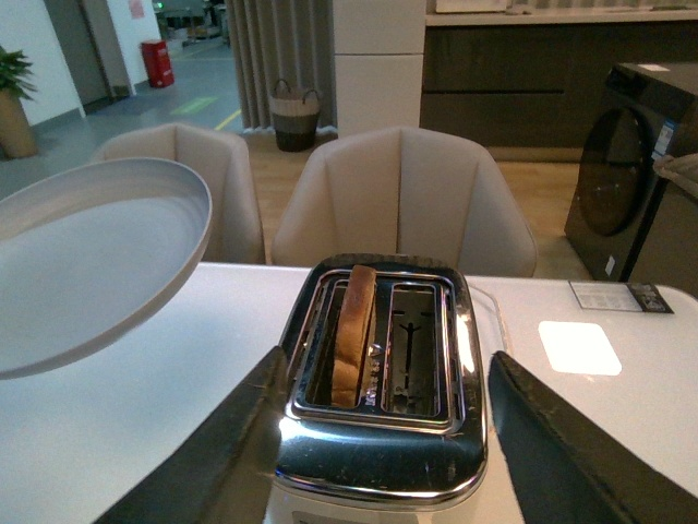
1. Is the bread at (356, 329) in excess of 14 cm from the lens? Write 1 for yes and 0 for no.
1
2. Depth estimate for the toaster at (382, 438), please. Report lengths in centimetres. Just the number.
26.7
3. What distance separates the plate at (87, 262) from the camera? Report lengths in centimetres. Just the number.
32.5
4. Does the spot at pixel (637, 204) appear closer to the camera than the spot at pixel (519, 413) in this picture? Write 1 for yes and 0 for no.
0
5. Report the point-to-point distance between the plate at (87, 262) and the toaster at (382, 438). Report lengths in centimetres. Just the number.
25.0
6. What's the 3D distance the bread at (356, 329) to the spot at pixel (140, 248)? Report lengths in centimetres. Just the number.
17.3
7. How far into the scene is the spot at pixel (471, 243), counting from the camera? Report lengths in centimetres. Just the number.
86.6
